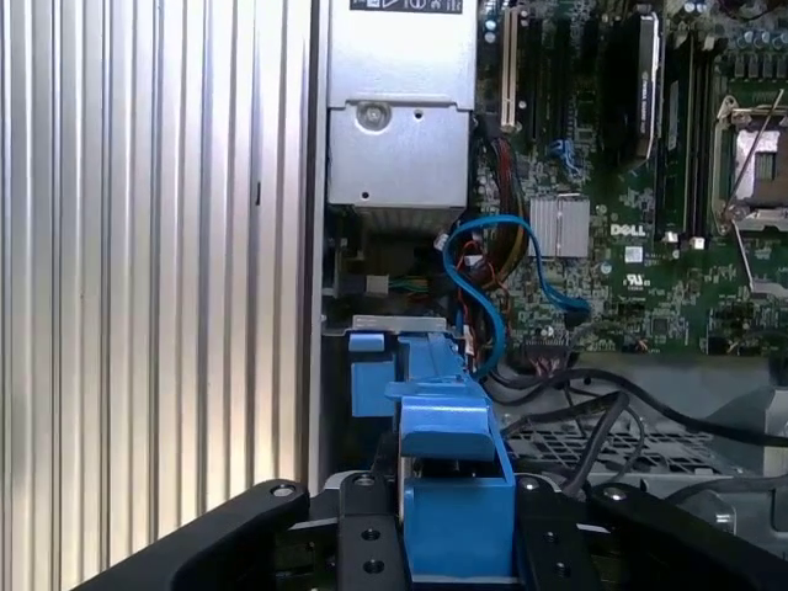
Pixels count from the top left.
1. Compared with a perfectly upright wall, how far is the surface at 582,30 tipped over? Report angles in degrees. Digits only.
89
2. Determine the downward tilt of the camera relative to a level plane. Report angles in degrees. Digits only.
89
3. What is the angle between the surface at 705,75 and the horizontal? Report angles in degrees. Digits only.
26
